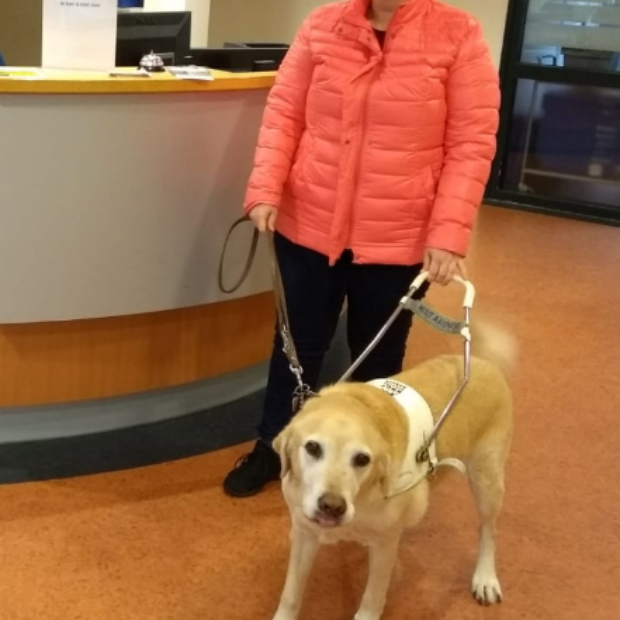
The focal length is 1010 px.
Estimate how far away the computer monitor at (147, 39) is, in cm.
320.7
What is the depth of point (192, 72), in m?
2.65
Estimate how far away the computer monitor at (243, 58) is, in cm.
326.7
